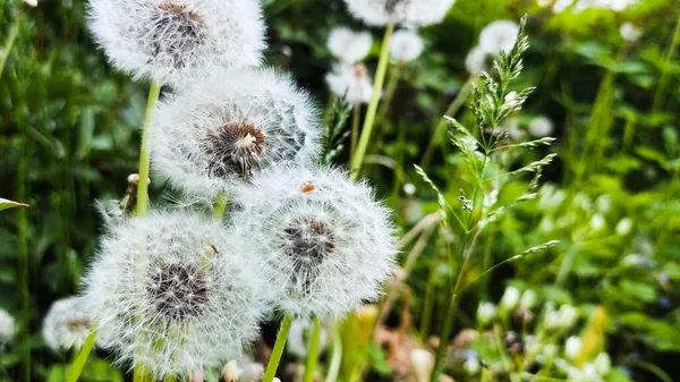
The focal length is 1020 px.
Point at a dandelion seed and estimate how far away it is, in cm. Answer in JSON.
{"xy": [231, 129], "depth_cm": 26.8}
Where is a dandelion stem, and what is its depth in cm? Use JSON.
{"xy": [373, 102], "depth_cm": 35.0}
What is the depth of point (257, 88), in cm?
27.0
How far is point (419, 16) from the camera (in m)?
0.365
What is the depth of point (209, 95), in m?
0.264
